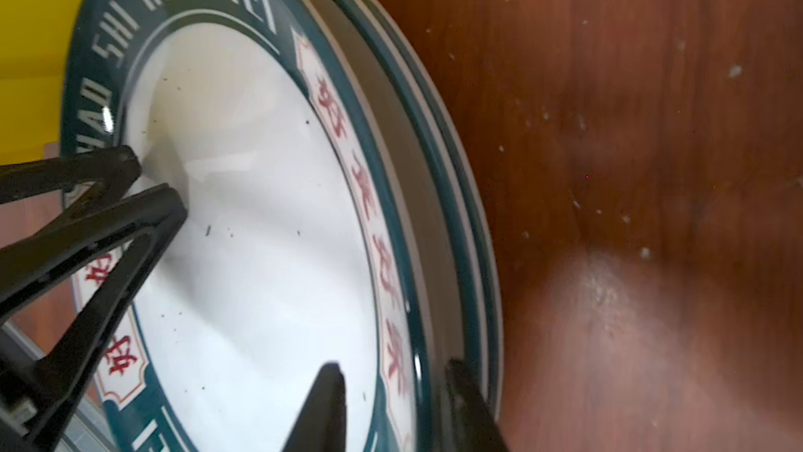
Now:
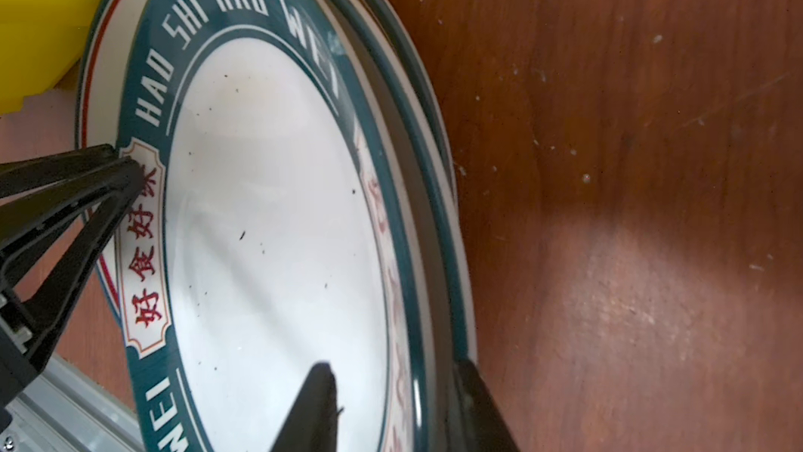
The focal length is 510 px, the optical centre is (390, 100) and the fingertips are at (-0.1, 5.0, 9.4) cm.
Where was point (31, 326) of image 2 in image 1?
[37, 398]
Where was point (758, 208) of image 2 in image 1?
out of view
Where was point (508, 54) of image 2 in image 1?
[535, 94]
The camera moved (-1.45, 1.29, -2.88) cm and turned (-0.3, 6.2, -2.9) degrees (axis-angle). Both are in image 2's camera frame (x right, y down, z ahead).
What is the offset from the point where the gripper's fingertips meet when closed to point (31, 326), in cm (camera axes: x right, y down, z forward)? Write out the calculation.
Match in image 1: (37, 398)
Lens distortion: small
Without the rotation = (37, 398) rotated by (0.3, -6.2, 2.9) degrees = (-67, 400)
Parallax in x = -67 − 31 = -98 px
Pixels from centre = -67 − 390 = -457 px
Depth = (focal length × move right − pixels from centre × move ahead) ÷ parallax = (510 × (-1.45) − (-457) × (-2.88)) ÷ (-98) = (-739.5 − 1316.16) ÷ (-98) = -2055.66 ÷ (-98) = 21.0 cm
Right of the camera ≈ -14.8 cm
Down from the camera ≈ 8.8 cm
Offset = (right, down, depth) − fingertips = (-14.8, 8.8, 21.0) − (-0.1, 5.0, 9.4) = (-14.7, 3.8, 11.6) cm
If I closed now, would that point be between the fingertips? no
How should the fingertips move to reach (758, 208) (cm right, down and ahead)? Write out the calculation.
Match in image 1: out of view, so can't triangulate
Estimated depth ≈ 13.0 cm
Right of the camera ≈ 9.5 cm
Down from the camera ≈ 2.6 cm
Offset = (right, down, depth) − fingertips = (9.5, 2.6, 13.0) − (-0.1, 5.0, 9.4) = (9.6, -2.4, 3.6) cm
If I closed now, would that point be between the fingertips? no
